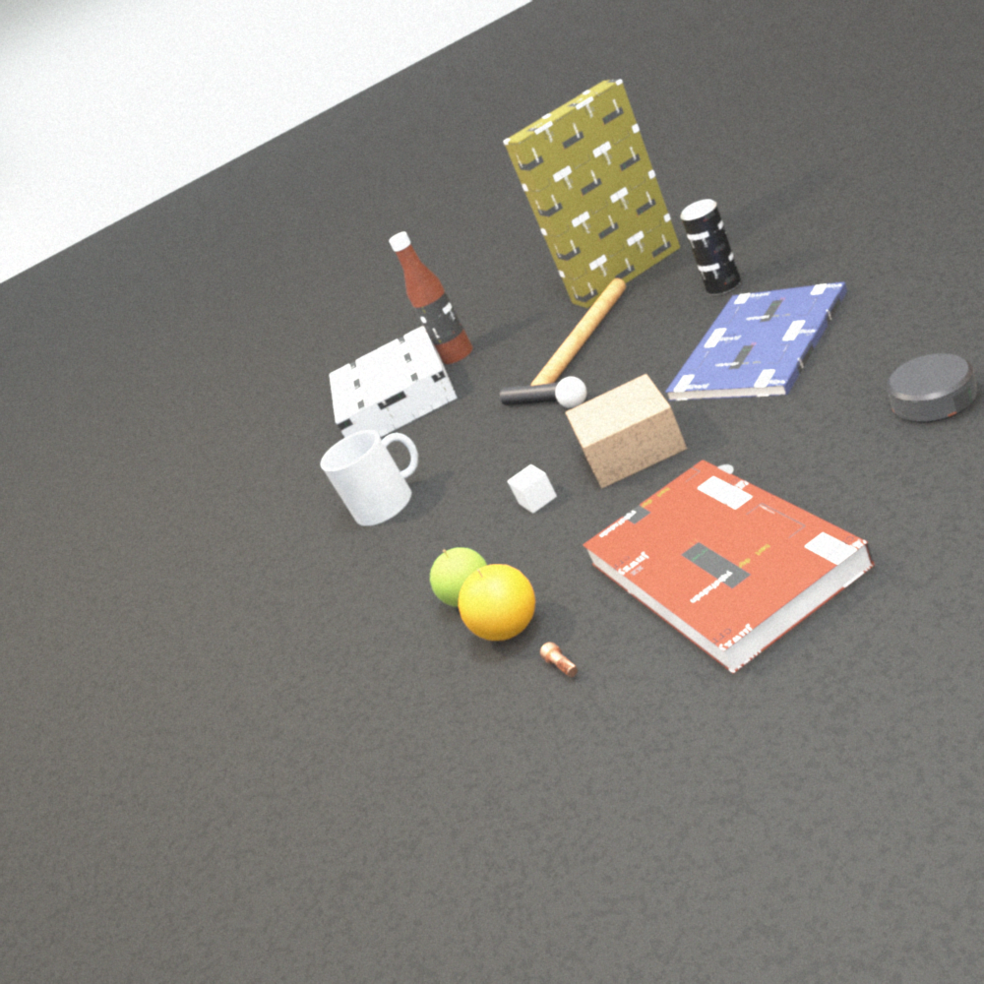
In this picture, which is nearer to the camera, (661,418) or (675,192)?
(661,418)

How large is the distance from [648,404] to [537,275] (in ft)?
2.52

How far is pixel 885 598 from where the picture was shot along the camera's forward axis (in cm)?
84.9

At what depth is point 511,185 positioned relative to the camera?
95.99 inches

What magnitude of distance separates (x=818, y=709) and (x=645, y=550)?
10.39 inches

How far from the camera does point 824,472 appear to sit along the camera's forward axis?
102.1cm

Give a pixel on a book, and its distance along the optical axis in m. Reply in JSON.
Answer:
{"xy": [758, 343], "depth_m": 1.263}

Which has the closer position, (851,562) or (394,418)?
(851,562)

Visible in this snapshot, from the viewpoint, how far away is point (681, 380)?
4.175 feet

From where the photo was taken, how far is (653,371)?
1.35 metres

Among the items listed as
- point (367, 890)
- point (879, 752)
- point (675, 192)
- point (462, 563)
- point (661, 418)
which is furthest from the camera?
point (675, 192)

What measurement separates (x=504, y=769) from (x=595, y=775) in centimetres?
9.3

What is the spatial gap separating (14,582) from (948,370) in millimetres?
1553

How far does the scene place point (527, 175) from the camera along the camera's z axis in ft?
4.98

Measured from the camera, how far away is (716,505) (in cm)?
100.6

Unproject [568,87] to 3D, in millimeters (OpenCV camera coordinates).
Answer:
(243, -1288, 3075)

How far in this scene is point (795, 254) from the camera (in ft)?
4.78

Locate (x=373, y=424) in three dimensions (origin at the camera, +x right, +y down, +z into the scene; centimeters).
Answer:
(-19.1, -10.8, 155.6)
